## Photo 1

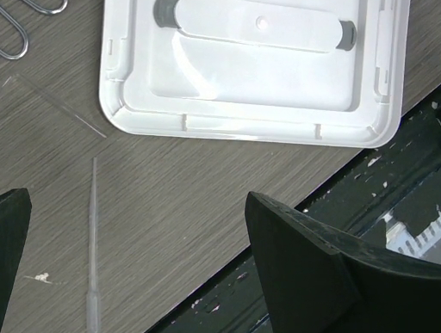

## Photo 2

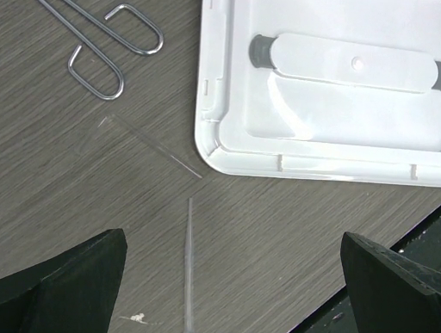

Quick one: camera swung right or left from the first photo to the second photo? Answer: Left
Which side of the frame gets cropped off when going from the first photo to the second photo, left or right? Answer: Right
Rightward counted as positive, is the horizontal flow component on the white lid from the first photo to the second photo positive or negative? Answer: Positive
